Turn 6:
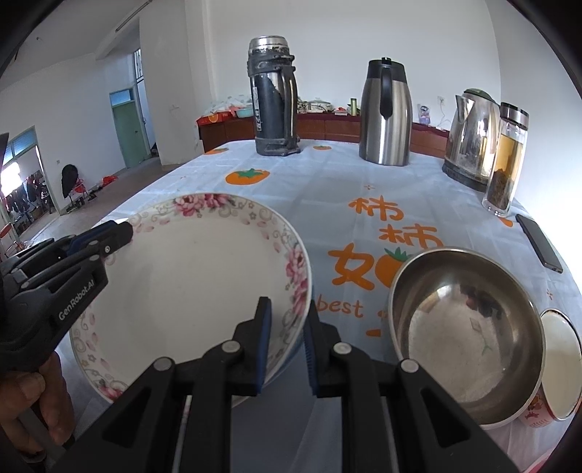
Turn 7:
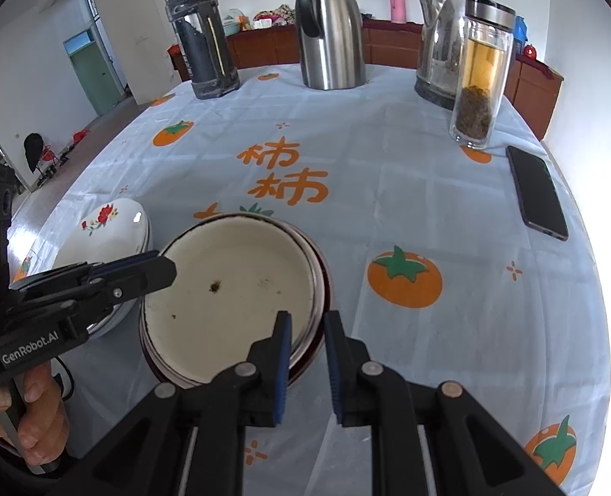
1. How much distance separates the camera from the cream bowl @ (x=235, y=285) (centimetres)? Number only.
15.6
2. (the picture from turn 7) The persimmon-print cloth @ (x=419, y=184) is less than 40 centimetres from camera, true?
Yes
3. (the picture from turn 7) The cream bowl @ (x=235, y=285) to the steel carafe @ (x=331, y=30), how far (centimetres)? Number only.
44.4
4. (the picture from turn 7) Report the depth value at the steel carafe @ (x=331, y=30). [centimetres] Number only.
33.2
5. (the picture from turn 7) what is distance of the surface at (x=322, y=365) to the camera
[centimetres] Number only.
17.1
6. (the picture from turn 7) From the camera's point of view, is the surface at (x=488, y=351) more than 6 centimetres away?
Yes
